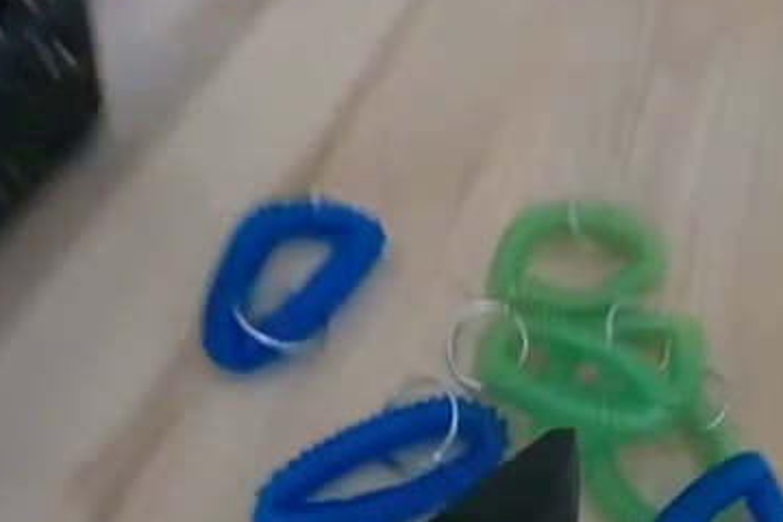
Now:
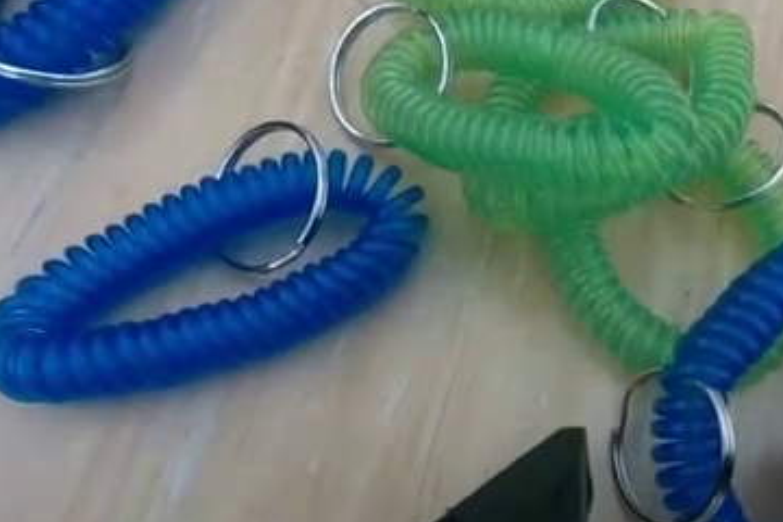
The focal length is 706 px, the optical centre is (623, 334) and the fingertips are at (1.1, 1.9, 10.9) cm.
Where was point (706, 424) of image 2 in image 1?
out of view
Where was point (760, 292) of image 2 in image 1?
[704, 492]
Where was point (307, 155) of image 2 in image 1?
[445, 400]
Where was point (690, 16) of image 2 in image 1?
[666, 317]
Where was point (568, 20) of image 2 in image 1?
[595, 317]
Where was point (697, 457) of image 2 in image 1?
out of view
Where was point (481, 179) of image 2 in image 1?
[543, 419]
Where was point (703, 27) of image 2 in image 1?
[674, 325]
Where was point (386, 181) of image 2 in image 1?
[487, 416]
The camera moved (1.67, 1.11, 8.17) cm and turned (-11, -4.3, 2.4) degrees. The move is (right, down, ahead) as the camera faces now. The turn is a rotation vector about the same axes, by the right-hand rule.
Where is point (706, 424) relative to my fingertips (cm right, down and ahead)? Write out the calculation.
Same point in image 1: out of view, so can't triangulate
Depth by eye ~ 10.3 cm
Right of the camera = (x - centre x) * depth / focal length = (706 - 623) * 10.3 / 706 = 1.2 cm
Down from the camera = (y - centre y) * depth / focal length = (424 - 334) * 10.3 / 706 = 1.3 cm
Offset = (right, down, depth) - fingertips = (1.2, 1.3, 10.3) - (1.1, 1.9, 10.9) = (0.1, -0.6, -0.6) cm
Is that point where the fingertips would close? yes
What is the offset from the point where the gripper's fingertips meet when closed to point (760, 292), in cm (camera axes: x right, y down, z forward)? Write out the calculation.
Same point in image 1: (704, 492)
Lens distortion: small
With the camera's turn undone = (704, 492) rotated by (11, 4.3, -2.4) degrees = (760, 350)
Parallax in y = 350 - 292 = 58 px
Pixels from centre = 350 - 334 = 16 px
Depth = (focal length * move down - pixels from centre * move ahead) / parallax = (706 * 1.11 - 16 * 8.17) / 58 = (783.66 - 130.72) / 58 = 652.94 / 58 = 11.3 cm
Right of the camera = (x - centre x) * depth / focal length = (760 - 623) * 11.3 / 706 = 2.2 cm
Down from the camera = (y - centre y) * depth / focal length = (292 - 334) * 11.3 / 706 = -0.7 cm
Offset = (right, down, depth) - fingertips = (2.2, -0.7, 11.3) - (1.1, 1.9, 10.9) = (1.1, -2.6, 0.4) cm
Is that point where the fingertips would close? no
